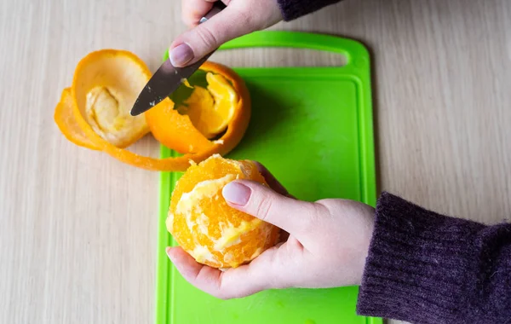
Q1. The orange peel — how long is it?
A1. About 0.130 metres, I think.

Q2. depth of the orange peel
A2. That's 0.548 metres.

